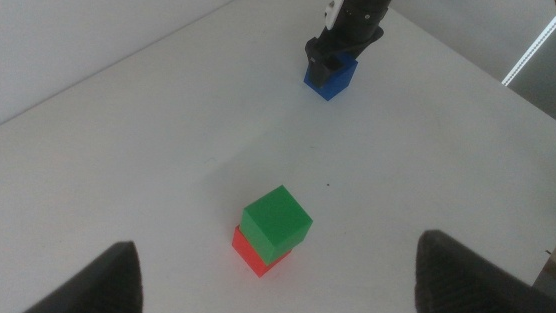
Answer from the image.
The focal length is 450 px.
### Next, the distance between point <245, 270> and point <334, 267>. Use mm. Digits only.
105

### Next, the distance between point <445, 82> and point <168, 67>. Use mm. Digits only.
448

### Next, the distance between point <231, 57> and point <285, 268>. Use mm. Digits only.
368

### distance camera point <25, 213>
Use mm. Digits only.
531

### What is the distance between the camera and point <231, 57>? Use mm. Digits only.
736

### Say whether point <168, 67> sits closer to the lens than point <285, 268> does. (Y/N)
N

### In this picture, how far from the camera is point <334, 267>? Use mm. Digits only.
534

### Work out how far point <445, 82> is from the camera's viewpoint. Use mm. Digits only.
752

